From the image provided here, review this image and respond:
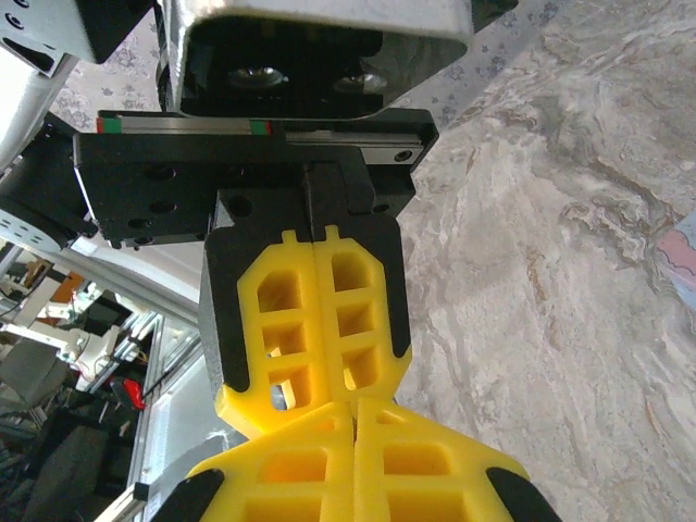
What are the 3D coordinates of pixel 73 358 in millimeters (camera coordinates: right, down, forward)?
(-799, 280, 1217)

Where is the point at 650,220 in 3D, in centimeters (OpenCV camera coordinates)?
(27.2, -3.7, 38.0)

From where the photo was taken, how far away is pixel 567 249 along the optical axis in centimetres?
42.3

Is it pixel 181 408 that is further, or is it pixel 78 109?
pixel 181 408

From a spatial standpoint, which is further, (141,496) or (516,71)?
(141,496)

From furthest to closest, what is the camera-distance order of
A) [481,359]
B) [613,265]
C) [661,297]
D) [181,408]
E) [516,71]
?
[181,408]
[516,71]
[481,359]
[613,265]
[661,297]

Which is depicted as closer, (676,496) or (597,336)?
(676,496)

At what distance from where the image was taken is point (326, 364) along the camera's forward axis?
4.13 inches

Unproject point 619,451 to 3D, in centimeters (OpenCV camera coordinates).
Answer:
(19.7, 13.9, 30.6)

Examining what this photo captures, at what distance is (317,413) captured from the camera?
0.272ft

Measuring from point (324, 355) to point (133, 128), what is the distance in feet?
0.229

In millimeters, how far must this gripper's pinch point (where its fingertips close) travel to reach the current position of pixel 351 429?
17

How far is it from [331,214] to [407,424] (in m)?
0.054

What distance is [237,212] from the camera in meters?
0.107

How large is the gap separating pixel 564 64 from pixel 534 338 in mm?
401

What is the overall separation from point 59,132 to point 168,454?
634 mm

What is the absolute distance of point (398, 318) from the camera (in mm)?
114

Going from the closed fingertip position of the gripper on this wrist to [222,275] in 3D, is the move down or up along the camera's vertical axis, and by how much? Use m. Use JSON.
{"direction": "up", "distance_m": 0.032}

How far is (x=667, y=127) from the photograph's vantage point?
41.7cm

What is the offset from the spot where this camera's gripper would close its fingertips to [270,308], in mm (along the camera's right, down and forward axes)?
(-21, -23, 16)

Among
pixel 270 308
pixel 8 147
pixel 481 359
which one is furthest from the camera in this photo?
pixel 481 359

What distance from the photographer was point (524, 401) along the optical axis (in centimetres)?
37.3

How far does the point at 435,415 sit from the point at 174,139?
40.6 cm

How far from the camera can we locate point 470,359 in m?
0.434

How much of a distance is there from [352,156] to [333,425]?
0.070m

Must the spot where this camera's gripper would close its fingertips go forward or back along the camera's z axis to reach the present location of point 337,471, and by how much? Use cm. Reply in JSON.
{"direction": "back", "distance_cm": 3.0}

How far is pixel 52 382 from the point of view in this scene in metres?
2.176
